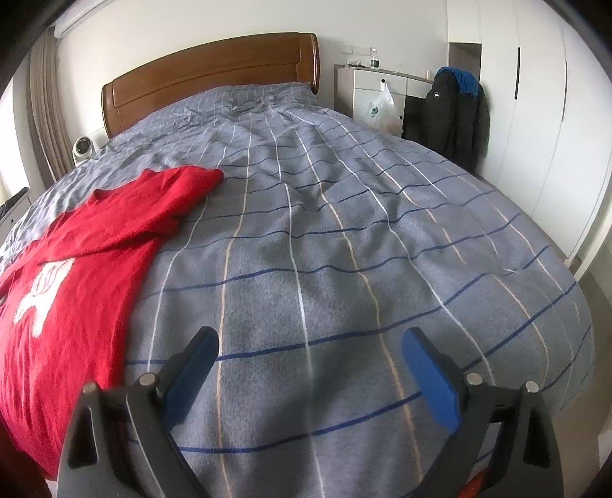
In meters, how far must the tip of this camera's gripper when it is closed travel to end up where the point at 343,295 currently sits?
0.03

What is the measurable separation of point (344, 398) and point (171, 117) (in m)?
1.56

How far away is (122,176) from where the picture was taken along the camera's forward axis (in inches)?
15.32

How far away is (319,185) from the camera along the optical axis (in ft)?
0.91

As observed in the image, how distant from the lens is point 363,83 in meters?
1.20

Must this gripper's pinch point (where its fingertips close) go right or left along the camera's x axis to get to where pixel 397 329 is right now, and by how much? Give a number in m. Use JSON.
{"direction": "right", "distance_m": 0.053}

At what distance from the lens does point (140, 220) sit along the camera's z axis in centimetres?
19.9

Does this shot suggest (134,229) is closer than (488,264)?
No

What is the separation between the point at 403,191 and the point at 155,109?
6.271 feet

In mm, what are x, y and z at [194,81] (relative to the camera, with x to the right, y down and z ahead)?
(-822, -1316, 1174)

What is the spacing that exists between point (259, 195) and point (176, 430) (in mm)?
240

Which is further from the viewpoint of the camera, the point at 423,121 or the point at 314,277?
the point at 423,121

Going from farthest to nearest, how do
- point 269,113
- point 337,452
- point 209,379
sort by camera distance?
point 269,113, point 209,379, point 337,452

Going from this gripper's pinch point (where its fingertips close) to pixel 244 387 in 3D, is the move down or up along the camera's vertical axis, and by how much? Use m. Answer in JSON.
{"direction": "down", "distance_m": 0.026}

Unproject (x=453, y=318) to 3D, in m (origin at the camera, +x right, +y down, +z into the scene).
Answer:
(0.091, 0.034, 0.125)

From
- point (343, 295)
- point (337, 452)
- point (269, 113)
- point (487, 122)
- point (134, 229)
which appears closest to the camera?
point (337, 452)

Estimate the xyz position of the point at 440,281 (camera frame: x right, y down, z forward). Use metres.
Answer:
(0.096, 0.013, 0.152)

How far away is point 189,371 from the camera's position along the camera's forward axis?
2.94 inches

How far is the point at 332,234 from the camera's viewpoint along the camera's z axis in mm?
199

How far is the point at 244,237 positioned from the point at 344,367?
0.13 meters

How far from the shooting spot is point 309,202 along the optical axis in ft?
0.82

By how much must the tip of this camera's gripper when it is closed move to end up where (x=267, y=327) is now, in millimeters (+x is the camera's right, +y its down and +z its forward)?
(-24, -1, -1)

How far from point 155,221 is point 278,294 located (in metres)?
0.14

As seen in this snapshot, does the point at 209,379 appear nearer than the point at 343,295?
Yes

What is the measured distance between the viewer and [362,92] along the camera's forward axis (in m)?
1.24

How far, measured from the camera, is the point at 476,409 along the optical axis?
0.155 feet

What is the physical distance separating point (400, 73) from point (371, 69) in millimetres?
252
